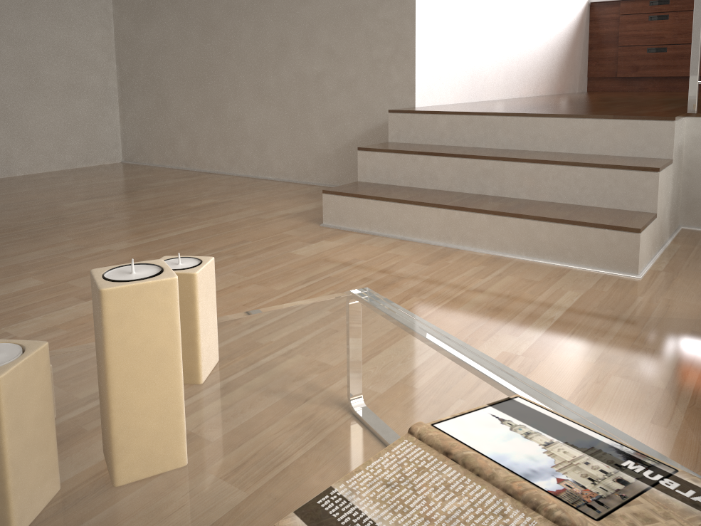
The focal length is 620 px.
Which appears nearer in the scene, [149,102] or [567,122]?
[567,122]

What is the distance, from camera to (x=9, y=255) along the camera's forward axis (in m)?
2.21

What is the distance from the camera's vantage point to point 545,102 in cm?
339

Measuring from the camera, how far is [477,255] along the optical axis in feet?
7.00

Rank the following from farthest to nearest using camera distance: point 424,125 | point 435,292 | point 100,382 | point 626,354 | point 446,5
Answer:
1. point 446,5
2. point 424,125
3. point 435,292
4. point 626,354
5. point 100,382

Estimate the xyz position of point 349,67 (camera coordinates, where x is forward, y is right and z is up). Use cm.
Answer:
(319, -1, 103)

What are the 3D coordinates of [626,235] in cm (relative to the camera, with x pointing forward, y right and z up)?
(188, 83, 8)

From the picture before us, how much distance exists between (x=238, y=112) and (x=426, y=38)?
132 centimetres

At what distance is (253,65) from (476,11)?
1.34m

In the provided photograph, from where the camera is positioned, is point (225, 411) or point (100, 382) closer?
point (100, 382)

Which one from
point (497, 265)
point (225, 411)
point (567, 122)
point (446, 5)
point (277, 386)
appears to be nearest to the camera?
point (225, 411)

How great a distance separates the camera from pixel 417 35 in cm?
293

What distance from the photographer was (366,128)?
3.22m

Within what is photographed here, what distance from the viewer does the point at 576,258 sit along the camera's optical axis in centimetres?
198

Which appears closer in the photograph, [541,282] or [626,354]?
[626,354]

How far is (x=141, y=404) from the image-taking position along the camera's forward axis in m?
0.58

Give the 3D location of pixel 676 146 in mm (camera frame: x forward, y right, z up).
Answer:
(2220, 1184, 421)

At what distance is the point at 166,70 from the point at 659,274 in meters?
3.31

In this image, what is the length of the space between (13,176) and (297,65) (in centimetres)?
201

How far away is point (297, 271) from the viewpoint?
1.99m

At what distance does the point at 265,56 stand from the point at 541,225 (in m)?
2.14

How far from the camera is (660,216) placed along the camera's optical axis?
6.90 feet

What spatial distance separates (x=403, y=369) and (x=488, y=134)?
1.96 m
